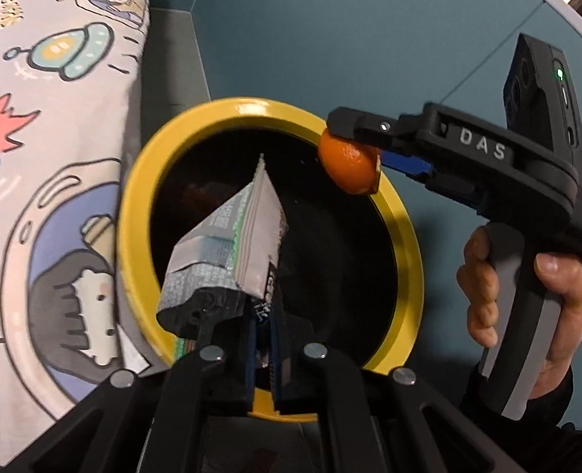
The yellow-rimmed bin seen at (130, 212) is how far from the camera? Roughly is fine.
Around 6 inches.
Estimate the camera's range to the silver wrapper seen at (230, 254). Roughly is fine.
Around 4 inches.
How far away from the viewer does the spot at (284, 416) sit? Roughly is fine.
Around 6 inches.
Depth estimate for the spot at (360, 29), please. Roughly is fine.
Around 15 inches.
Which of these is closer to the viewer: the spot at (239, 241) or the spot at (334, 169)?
The spot at (239, 241).
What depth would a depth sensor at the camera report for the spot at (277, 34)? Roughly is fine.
Around 23 inches.
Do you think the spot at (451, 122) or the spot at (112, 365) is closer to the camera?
The spot at (451, 122).
